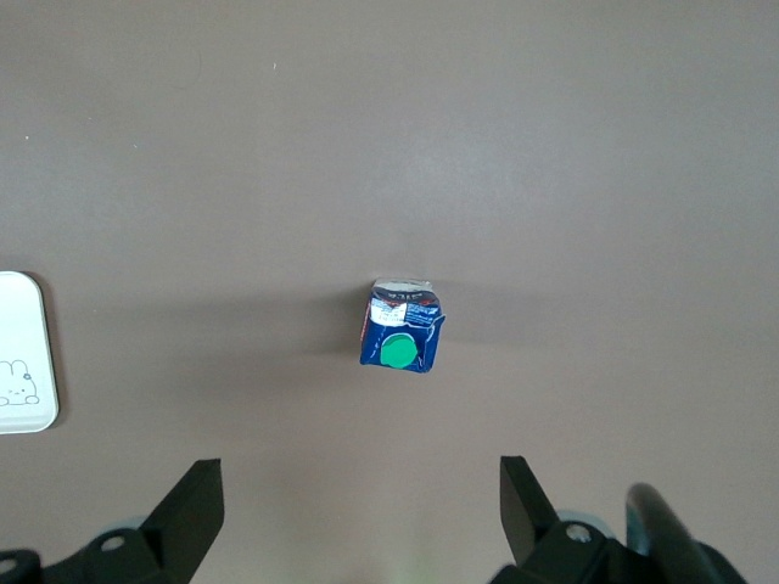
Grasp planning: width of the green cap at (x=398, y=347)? 0.032 m
